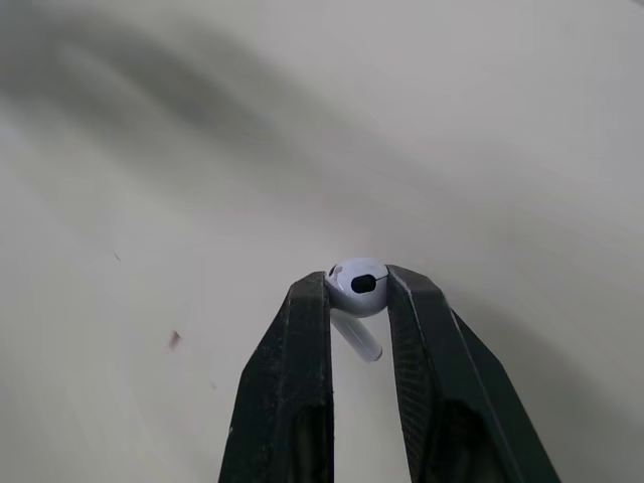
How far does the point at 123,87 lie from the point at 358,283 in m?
0.188

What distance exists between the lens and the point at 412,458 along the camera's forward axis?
0.238 feet

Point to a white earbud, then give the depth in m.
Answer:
(357, 283), 0.094 m

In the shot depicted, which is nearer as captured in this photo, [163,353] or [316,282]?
[316,282]

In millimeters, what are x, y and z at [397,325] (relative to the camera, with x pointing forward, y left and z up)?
(84, -16, -17)

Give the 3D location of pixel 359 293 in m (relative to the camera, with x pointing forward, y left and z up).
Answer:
(0.093, -0.009, -0.011)

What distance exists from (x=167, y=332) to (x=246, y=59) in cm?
13.7

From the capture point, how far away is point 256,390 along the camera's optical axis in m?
0.064

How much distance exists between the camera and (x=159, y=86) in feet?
0.669

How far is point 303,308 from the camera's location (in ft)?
0.252

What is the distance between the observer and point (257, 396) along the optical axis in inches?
2.47

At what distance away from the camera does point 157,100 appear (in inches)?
7.95

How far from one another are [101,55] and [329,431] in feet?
0.786

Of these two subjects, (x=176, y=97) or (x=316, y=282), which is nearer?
(x=316, y=282)

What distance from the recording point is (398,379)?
0.082m

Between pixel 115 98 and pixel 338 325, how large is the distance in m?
0.184

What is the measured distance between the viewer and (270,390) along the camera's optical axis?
63 millimetres

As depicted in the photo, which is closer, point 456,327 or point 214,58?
point 456,327
